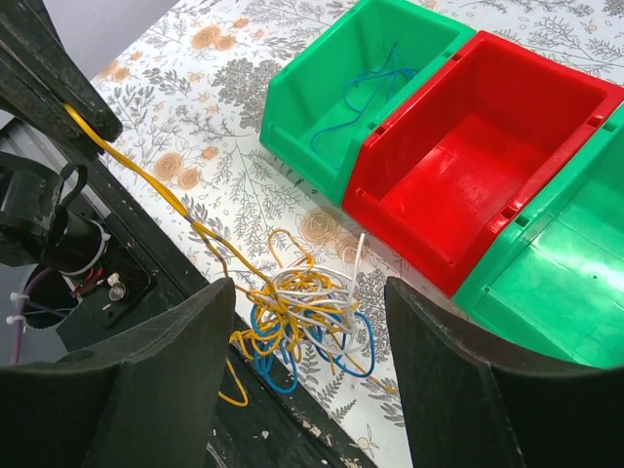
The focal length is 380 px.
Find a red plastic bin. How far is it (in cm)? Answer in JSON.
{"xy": [449, 170], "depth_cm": 35.3}
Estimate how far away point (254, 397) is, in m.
0.325
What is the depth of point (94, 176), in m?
0.493
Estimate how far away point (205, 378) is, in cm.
11.0
